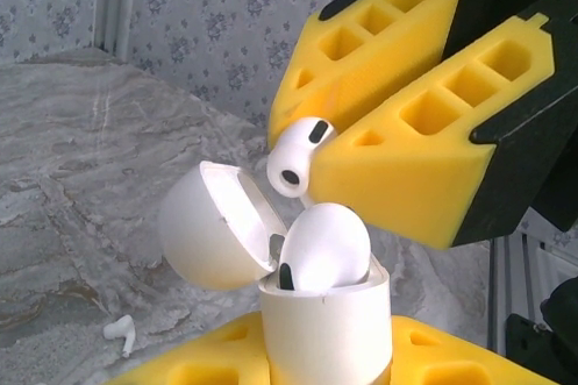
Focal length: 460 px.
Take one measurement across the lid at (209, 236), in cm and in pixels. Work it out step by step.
True span: about 2.2 cm
Edges: (171, 265), (264, 196)
Span in the image = sqrt((264 - 171)^2 + (265 - 196)^2) = 116 px
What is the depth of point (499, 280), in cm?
58.8
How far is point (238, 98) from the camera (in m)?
0.802
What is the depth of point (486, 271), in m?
0.596
